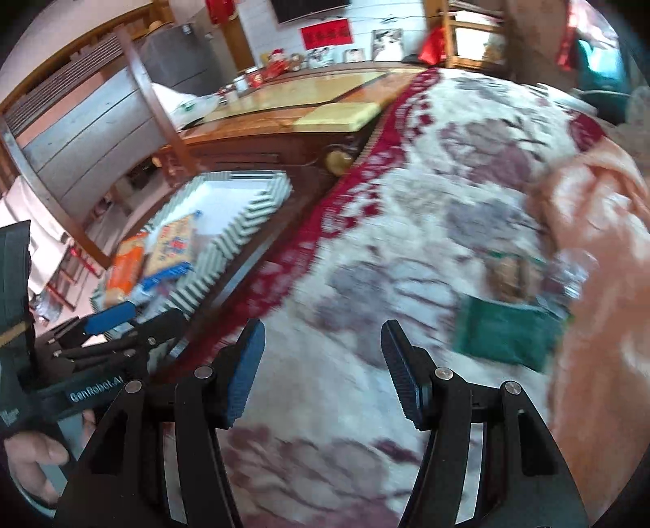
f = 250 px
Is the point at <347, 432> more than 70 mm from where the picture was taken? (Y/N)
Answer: Y
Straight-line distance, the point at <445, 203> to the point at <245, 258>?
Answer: ~262 mm
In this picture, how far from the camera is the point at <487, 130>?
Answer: Depth: 304 mm.
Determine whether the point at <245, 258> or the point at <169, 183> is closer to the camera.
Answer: That's the point at <245, 258>.
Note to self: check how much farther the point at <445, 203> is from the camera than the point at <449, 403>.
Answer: The gap is 228 mm.
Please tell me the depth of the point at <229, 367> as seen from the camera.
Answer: It's 80 mm away.
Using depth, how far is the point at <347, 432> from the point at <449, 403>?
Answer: Roughly 135 mm in a straight line.
